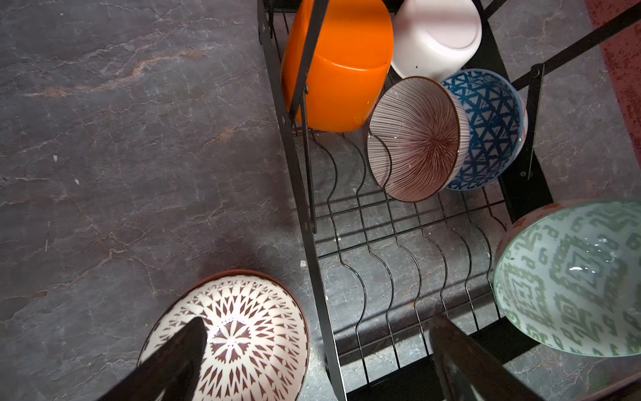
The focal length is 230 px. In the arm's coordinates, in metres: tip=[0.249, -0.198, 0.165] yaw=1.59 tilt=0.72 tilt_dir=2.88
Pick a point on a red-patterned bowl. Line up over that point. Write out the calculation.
Red-patterned bowl: pixel (242, 340)
Spot straight below the gripper: (292, 291)
Gap right in the image ≈ -0.039 m
Gap up in the image ≈ -0.042 m
Image right, in the arm's axes = (cos(yaw), sin(yaw)) = (cos(1.59), sin(1.59)) = (-0.019, 1.000)
Image up, in the arm's axes = (-sin(yaw), cos(yaw)) = (-1.000, -0.019)
Move = gap right × image right + gap up × image up = -0.039 × (-0.019, 1.000) + (-0.042) × (-1.000, -0.019) = (0.043, -0.038) m
Goal = tip + move = (0.249, -0.198) + (0.043, -0.038) = (0.292, -0.236) m
Length of the move = √(0.043² + (-0.038)²) = 0.057 m
Lined up already (within 0.02 m)? 0.057 ≥ 0.02, so no
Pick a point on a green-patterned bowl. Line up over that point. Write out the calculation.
Green-patterned bowl: pixel (571, 278)
Spot straight below the gripper: (292, 291)
Gap right in the image ≈ 0.242 m
Gap up in the image ≈ 0.006 m
Image right, in the arm's axes = (cos(yaw), sin(yaw)) = (cos(1.59), sin(1.59)) = (-0.019, 1.000)
Image up, in the arm's axes = (-sin(yaw), cos(yaw)) = (-1.000, -0.019)
Move = gap right × image right + gap up × image up = 0.242 × (-0.019, 1.000) + 0.006 × (-1.000, -0.019) = (-0.011, 0.242) m
Goal = tip + move = (0.249, -0.198) + (-0.011, 0.242) = (0.238, 0.044) m
Length of the move = √((-0.011)² + 0.242²) = 0.242 m
Lined up already (within 0.02 m)? 0.242 ≥ 0.02, so no
